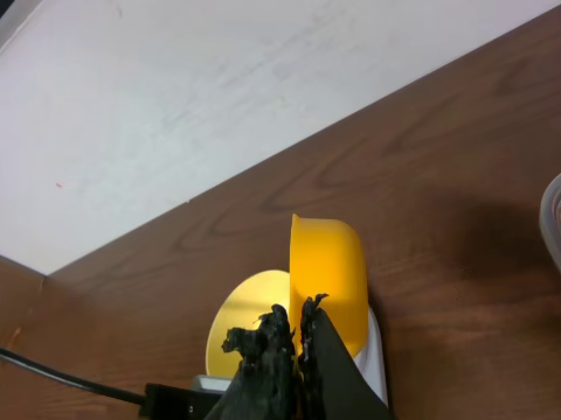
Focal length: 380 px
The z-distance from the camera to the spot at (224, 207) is 25 inches.
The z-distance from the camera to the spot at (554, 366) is 10 inches.
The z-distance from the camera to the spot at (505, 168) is 14 inches.
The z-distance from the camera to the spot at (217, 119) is 22 inches.
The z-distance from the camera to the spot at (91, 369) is 24 inches.
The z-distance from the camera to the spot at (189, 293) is 22 inches.
